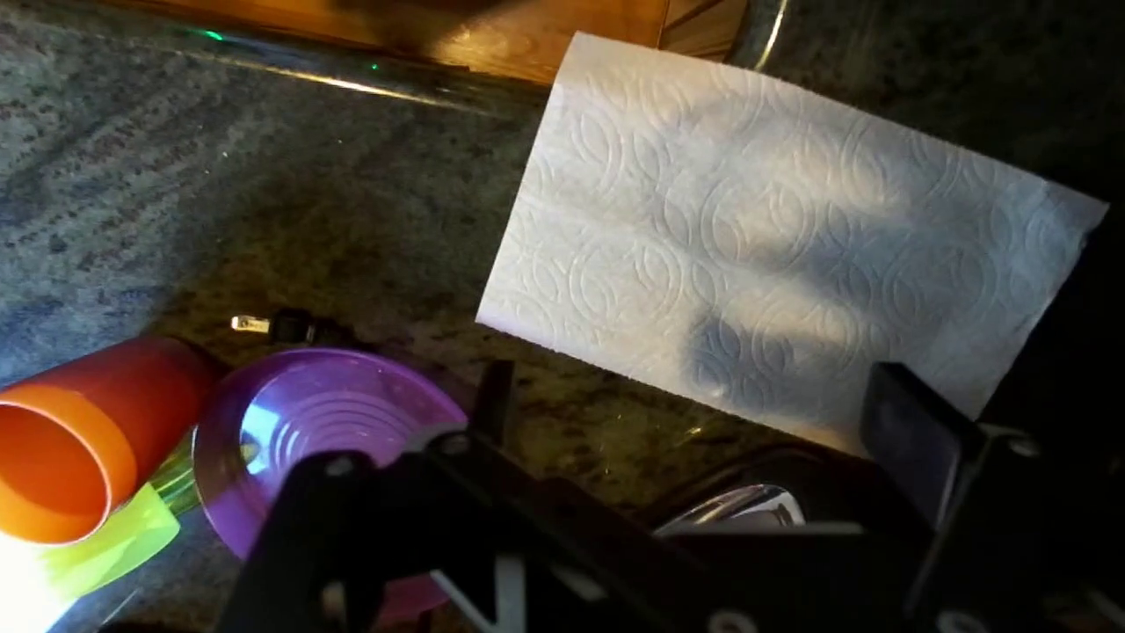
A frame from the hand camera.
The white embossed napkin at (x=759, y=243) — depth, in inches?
13.3 in.

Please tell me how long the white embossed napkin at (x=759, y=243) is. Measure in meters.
0.283 m.

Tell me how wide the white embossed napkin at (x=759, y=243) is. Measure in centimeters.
17.6 cm.

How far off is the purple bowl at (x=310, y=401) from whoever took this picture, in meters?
0.379 m.

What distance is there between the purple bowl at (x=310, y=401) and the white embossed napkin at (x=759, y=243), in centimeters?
27.0 cm.

